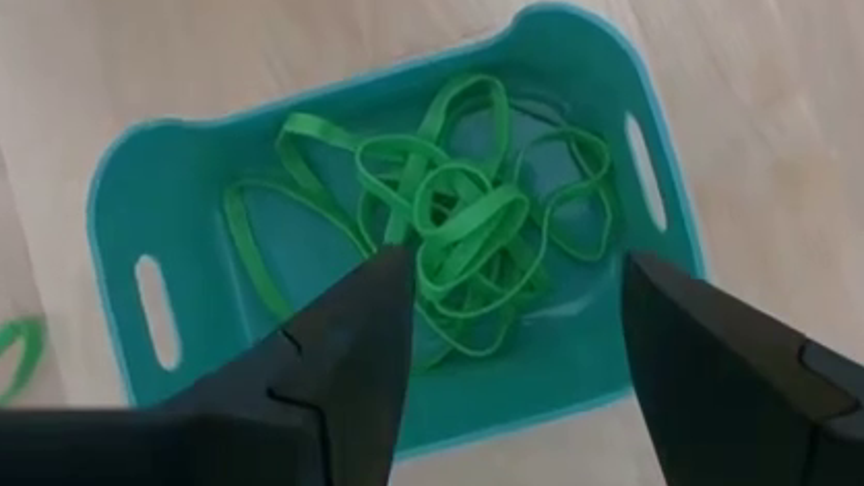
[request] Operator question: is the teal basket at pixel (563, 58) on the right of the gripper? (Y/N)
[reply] Y
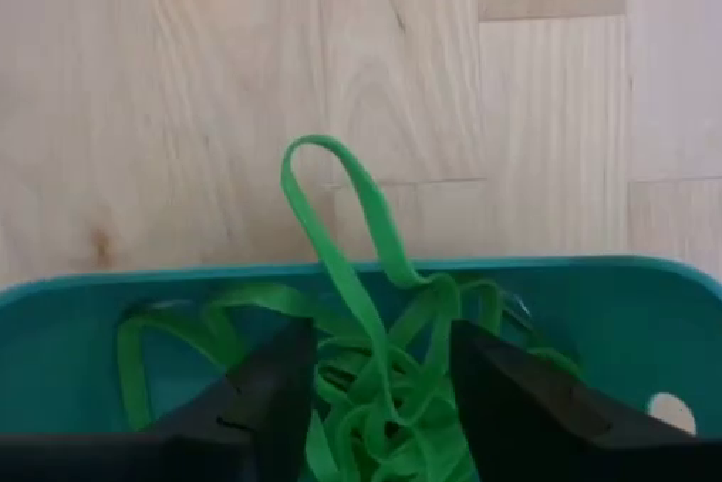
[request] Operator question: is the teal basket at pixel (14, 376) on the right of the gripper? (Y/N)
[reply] N
